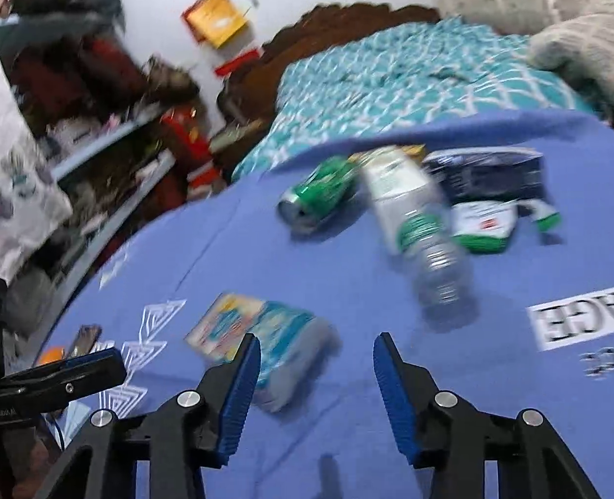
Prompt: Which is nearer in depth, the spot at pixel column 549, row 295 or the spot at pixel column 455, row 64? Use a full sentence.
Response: Between the spot at pixel column 549, row 295 and the spot at pixel column 455, row 64, the one more in the foreground is the spot at pixel column 549, row 295.

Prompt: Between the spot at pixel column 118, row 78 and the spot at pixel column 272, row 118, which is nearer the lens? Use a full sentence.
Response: Of the spot at pixel column 272, row 118 and the spot at pixel column 118, row 78, the one in front from the camera's view is the spot at pixel column 118, row 78.

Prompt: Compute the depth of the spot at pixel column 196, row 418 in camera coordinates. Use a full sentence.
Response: In camera coordinates, the spot at pixel column 196, row 418 has a depth of 0.069 metres.

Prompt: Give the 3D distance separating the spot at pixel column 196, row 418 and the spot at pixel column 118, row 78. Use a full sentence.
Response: The real-world distance between the spot at pixel column 196, row 418 and the spot at pixel column 118, row 78 is approximately 1.966 metres.

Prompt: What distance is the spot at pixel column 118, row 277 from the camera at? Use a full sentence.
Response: The spot at pixel column 118, row 277 lies at roughly 0.538 metres from the camera.

